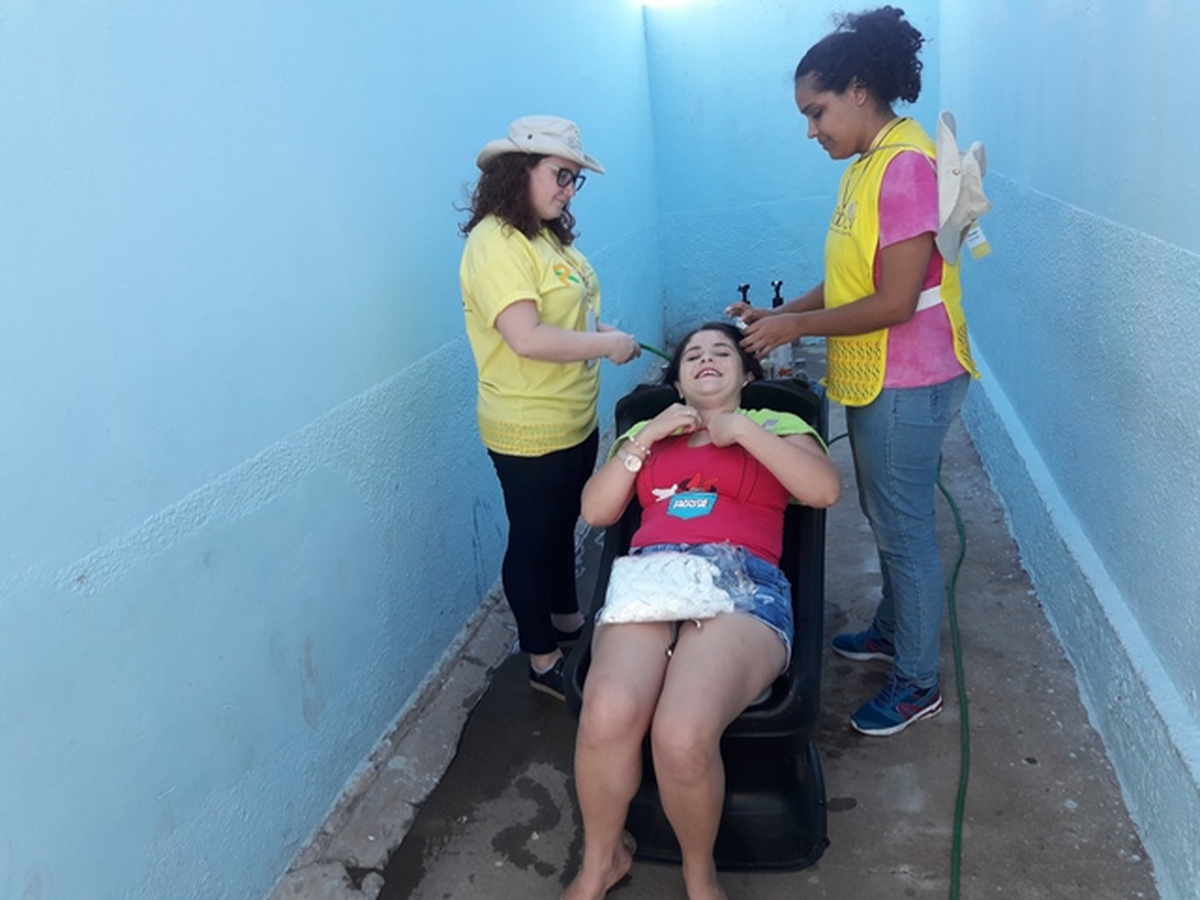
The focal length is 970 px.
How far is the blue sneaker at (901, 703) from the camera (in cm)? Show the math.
Opposite edges: (852, 727), (937, 685)
Real size across the line of sight: about 25.0 cm
Apparent size = sqrt((937 - 852)^2 + (727 - 685)^2) = 95 px
Distance from the camera = focal length * real size / apparent size = 970 * 25.0 / 95 = 255.3 cm
